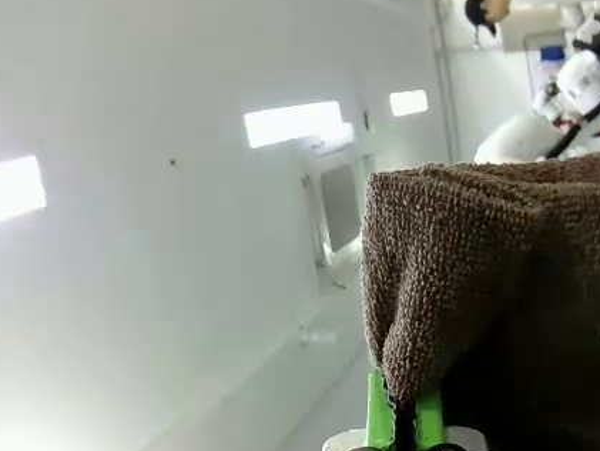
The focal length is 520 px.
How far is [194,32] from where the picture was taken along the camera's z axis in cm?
223.3

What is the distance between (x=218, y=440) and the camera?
2.168 metres

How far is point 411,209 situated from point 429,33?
18.218 ft

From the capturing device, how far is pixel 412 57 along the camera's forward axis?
15.182ft

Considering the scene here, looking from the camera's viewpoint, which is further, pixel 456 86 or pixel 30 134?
pixel 456 86

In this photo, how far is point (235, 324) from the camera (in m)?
2.360

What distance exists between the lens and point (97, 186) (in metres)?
1.763

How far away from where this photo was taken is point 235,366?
2331 mm

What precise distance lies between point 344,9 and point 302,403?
2.667m

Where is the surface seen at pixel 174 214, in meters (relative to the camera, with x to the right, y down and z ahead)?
(-0.514, -0.046, 2.089)

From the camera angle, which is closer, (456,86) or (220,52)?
(220,52)

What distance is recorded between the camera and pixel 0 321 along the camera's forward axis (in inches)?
54.94

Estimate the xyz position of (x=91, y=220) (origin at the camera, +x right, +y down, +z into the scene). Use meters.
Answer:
(-0.731, -0.022, 1.732)

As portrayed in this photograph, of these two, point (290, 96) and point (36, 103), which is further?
point (290, 96)

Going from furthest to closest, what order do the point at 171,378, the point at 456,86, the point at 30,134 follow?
the point at 456,86 → the point at 171,378 → the point at 30,134

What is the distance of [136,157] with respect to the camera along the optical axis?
1923mm

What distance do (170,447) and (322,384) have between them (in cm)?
116.6

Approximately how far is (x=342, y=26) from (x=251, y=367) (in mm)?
2397

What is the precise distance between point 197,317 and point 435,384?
6.992 feet

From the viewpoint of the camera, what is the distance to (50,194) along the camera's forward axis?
158.9 cm

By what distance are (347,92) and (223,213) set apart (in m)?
1.557

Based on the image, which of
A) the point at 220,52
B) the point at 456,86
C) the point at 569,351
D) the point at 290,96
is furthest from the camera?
the point at 456,86

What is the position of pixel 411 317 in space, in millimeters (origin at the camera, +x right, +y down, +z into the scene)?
(25, 20, 113)
